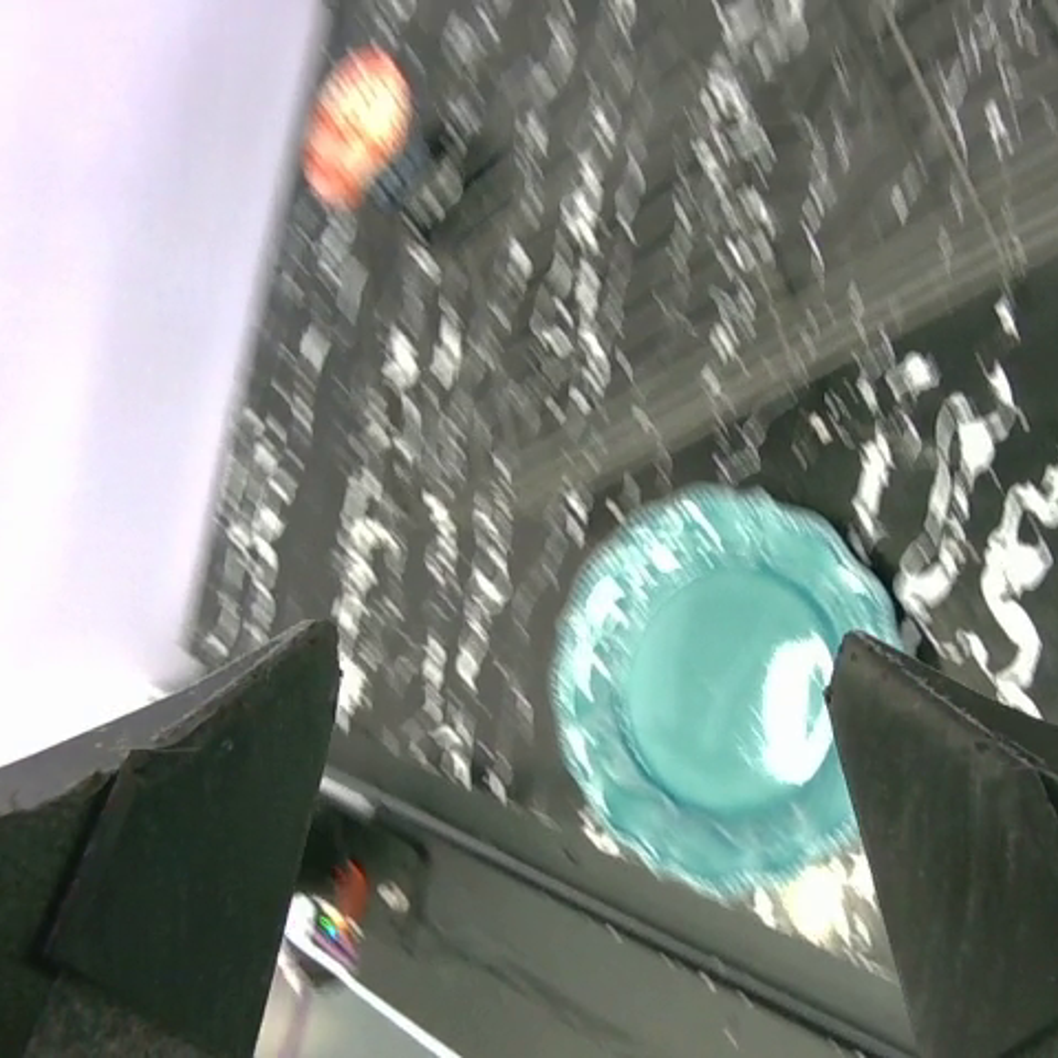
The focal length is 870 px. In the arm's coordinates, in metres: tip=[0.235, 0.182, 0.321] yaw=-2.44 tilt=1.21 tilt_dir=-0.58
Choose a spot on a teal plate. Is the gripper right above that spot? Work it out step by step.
Teal plate: pixel (706, 618)
Going straight down, the gripper lands at: (1007, 705)
Offset right in the image ≈ -0.146 m
Offset up in the image ≈ 0.053 m
Image right, in the arm's axes = (cos(yaw), sin(yaw)) = (cos(-2.44), sin(-2.44)) = (-0.764, -0.645)
Image up, in the arm's axes = (-sin(yaw), cos(yaw)) = (0.645, -0.764)
Move = offset right × image right + offset up × image up = -0.146 × (-0.764, -0.645) + 0.053 × (0.645, -0.764) = (0.146, 0.054) m
Target = tip + move = (0.235, 0.182) + (0.146, 0.054) = (0.381, 0.236) m
Distance to move = √(0.146² + 0.054²) = 0.156 m
Lined up (within 0.02 m)? 0.156 ≥ 0.02, so no
